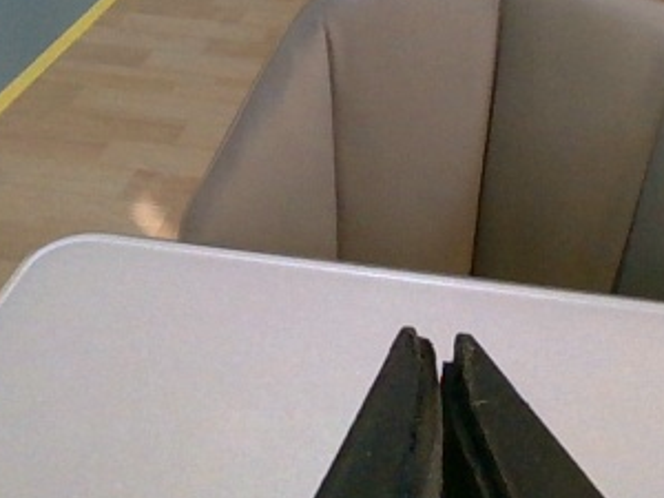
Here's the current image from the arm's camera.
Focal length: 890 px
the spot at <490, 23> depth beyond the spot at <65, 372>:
9.6 cm
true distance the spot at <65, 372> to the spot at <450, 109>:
35.7 cm
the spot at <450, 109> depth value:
71.8 cm
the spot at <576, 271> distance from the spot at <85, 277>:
40.3 cm
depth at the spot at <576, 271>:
75.2 cm
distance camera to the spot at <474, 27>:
69.9 cm
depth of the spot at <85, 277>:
68.4 cm
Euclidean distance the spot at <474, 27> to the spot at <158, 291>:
32.4 cm
